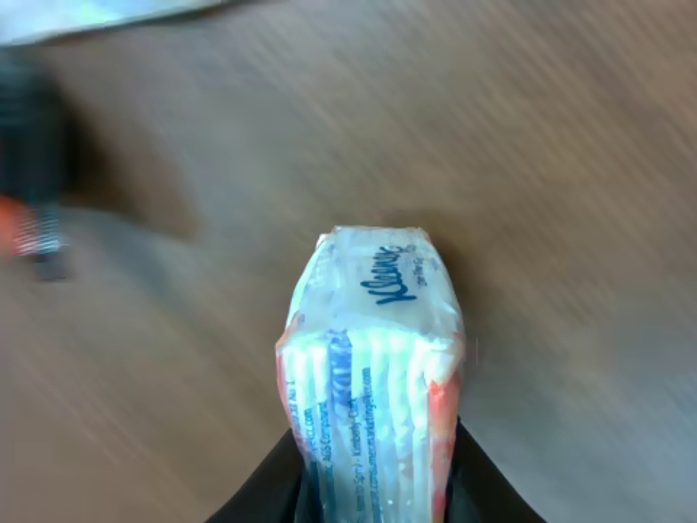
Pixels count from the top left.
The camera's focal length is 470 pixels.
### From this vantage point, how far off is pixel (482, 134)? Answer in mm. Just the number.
108

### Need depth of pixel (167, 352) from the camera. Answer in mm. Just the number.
159

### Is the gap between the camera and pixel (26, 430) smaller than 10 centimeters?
No.

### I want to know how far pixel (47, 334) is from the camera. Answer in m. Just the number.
0.176

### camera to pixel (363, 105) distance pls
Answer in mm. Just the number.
116

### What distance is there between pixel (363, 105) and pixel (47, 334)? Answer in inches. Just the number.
5.6

